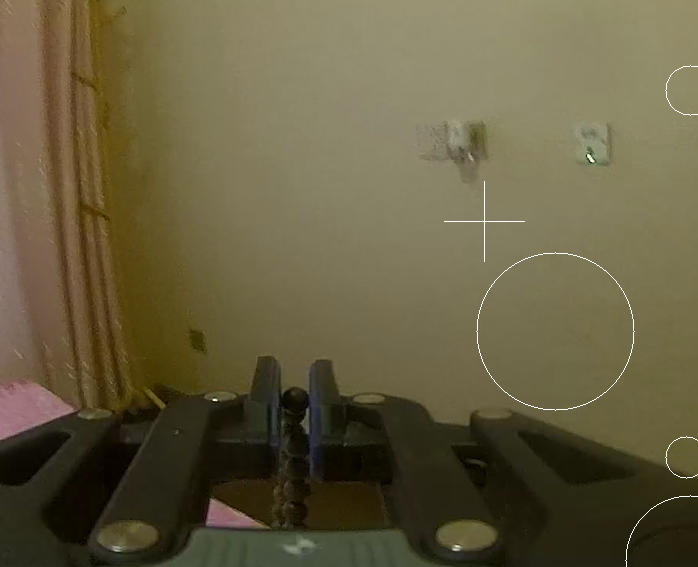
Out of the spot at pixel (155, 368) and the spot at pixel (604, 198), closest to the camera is the spot at pixel (604, 198).
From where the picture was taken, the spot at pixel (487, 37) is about 1.21 metres away.
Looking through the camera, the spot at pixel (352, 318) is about 1.67 metres away.
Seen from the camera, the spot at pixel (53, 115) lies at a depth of 1.72 metres.
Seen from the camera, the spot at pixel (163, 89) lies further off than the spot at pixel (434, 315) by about 0.39 metres.
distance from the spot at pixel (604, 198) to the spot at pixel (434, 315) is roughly 0.54 metres
